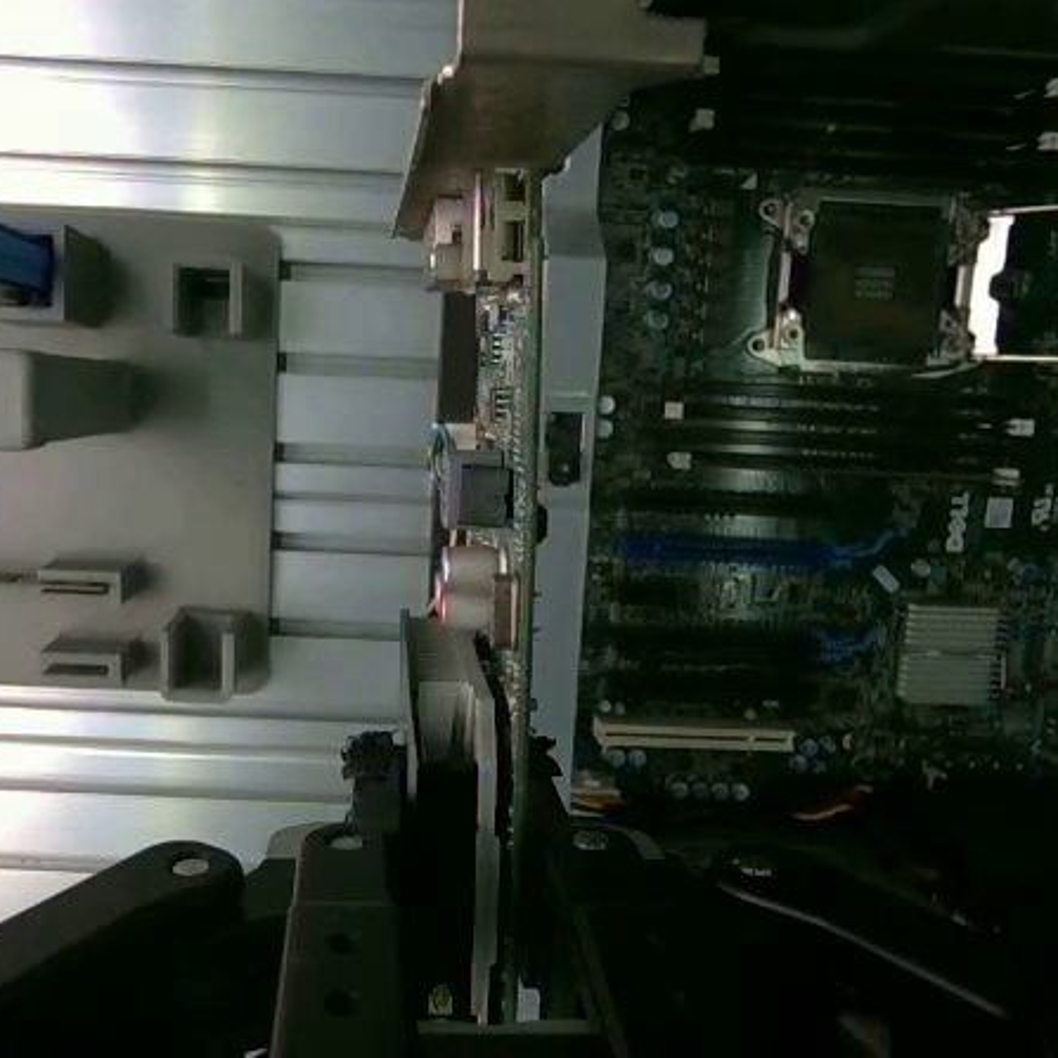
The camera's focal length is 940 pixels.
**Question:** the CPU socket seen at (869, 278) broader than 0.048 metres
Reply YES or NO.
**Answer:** YES

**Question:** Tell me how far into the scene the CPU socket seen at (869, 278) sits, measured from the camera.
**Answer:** Approximately 15 inches.

